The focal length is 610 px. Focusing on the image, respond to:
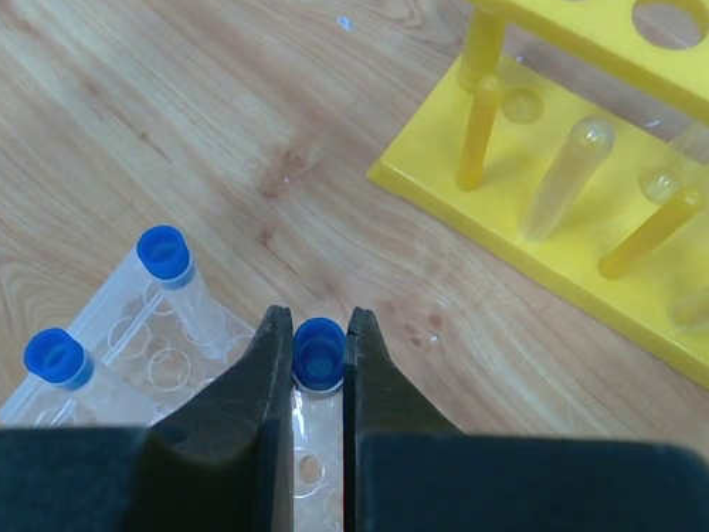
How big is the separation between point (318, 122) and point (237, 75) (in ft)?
0.151

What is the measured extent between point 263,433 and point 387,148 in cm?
18.7

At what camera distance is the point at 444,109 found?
25.2 centimetres

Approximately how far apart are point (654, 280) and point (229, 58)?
0.207 meters

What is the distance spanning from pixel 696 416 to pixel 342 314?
0.138 metres

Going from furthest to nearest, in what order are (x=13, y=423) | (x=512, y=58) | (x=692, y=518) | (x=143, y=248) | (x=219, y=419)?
(x=512, y=58) > (x=13, y=423) > (x=143, y=248) > (x=219, y=419) > (x=692, y=518)

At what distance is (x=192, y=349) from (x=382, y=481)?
217 mm

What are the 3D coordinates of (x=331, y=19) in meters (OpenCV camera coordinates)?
(-0.011, -0.118, 0.286)

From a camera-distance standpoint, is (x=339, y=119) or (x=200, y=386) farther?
(x=339, y=119)

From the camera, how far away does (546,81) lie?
0.254 meters

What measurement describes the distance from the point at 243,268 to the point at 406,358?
76 mm

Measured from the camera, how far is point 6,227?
0.264m

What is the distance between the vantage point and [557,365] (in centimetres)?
23.5

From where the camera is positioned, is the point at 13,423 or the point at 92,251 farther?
the point at 92,251

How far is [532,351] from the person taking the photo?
0.776ft

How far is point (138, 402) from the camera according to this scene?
0.236 meters

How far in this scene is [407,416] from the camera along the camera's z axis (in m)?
0.083

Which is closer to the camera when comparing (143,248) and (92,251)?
(143,248)

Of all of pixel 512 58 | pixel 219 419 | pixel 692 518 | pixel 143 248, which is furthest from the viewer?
pixel 512 58

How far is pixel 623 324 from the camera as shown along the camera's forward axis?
23.0 centimetres

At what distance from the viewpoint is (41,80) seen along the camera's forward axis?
0.937 feet

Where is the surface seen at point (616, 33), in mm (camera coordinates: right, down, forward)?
(75, -66, 171)

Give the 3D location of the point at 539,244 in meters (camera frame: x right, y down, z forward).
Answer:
(0.071, -0.008, 0.235)
